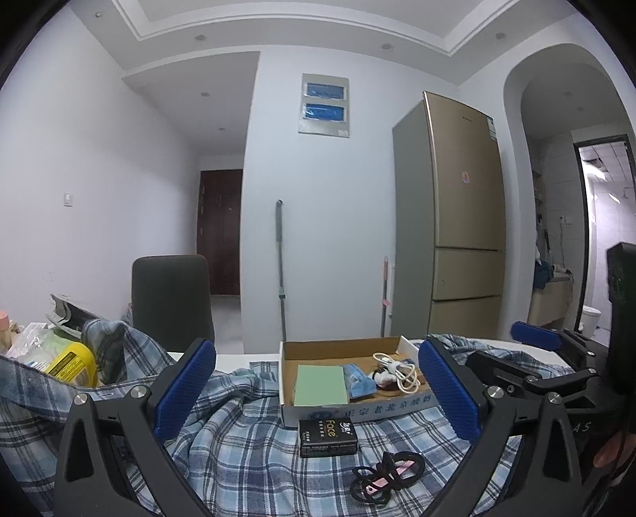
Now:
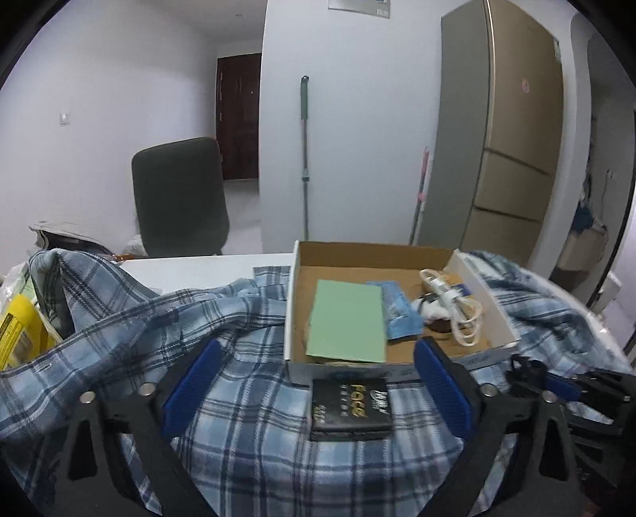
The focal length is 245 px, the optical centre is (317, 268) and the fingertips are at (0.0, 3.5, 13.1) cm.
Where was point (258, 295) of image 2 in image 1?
[256, 377]
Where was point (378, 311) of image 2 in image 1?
[342, 381]
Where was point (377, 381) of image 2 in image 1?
[344, 419]
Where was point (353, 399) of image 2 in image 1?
[328, 428]
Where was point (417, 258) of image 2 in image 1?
[373, 347]
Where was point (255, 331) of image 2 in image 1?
[256, 400]
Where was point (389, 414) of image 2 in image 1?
[354, 435]
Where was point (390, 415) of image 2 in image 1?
[356, 437]
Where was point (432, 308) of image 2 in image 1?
[382, 376]
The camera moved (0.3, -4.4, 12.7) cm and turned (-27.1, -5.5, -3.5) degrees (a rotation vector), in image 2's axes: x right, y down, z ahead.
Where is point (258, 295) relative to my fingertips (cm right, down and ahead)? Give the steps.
In image 1: (256, 377)
Lens distortion: too large to triangulate
Estimated depth ≈ 27.6 cm
Right of the camera ≈ -6.8 cm
Down from the camera ≈ 3.1 cm
Offset = (right, down, depth) - fingertips = (-6.8, 3.1, 27.6) - (0.0, 3.5, 13.1) = (-6.8, -0.4, 14.5) cm
Between the fingers? no
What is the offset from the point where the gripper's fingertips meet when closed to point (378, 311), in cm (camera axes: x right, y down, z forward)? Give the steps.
In image 1: (342, 381)
Lens distortion: too large to triangulate
Estimated depth ≈ 24.1 cm
Right of the camera ≈ 6.2 cm
Down from the camera ≈ 4.4 cm
Offset = (right, down, depth) - fingertips = (6.2, 4.4, 24.1) - (0.0, 3.5, 13.1) = (6.2, 0.9, 11.0) cm
Between the fingers? no
